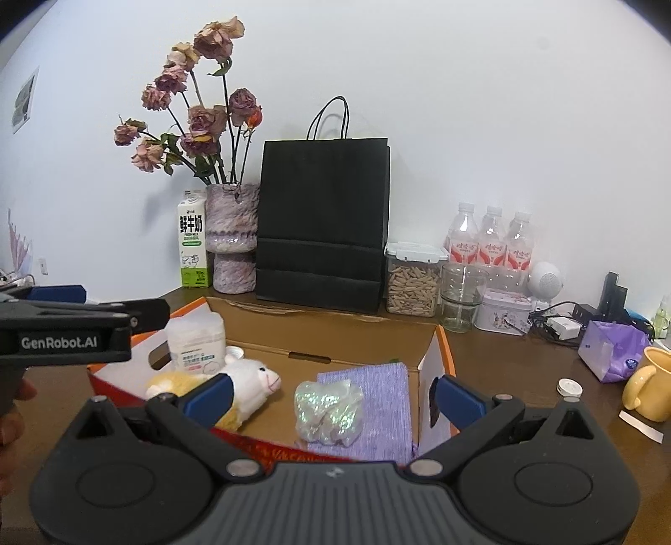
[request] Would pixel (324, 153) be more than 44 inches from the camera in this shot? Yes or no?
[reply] No
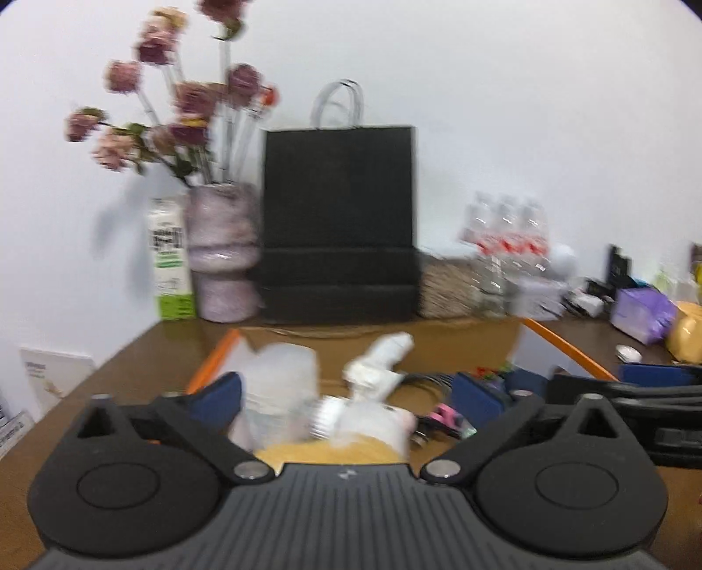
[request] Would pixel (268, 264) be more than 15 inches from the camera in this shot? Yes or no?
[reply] Yes
